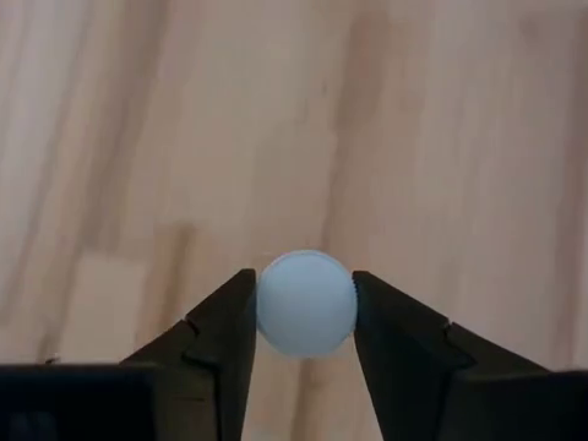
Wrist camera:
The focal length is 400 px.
The medicine bottle @ (305, 304) sits 10.0 cm from the camera.
The photo places point (377, 177) at a depth of 22.4 cm.
Going straight from point (287, 22) to the medicine bottle @ (305, 304) covers 19.3 cm.
The depth of point (336, 229) is 22.0 cm.
The distance between the lens and point (41, 332) is 21.0 cm.
The segment joining point (377, 177) and point (336, 229) has a length of 3.8 cm.
From point (41, 332) to point (43, 131) it is 11.5 cm.
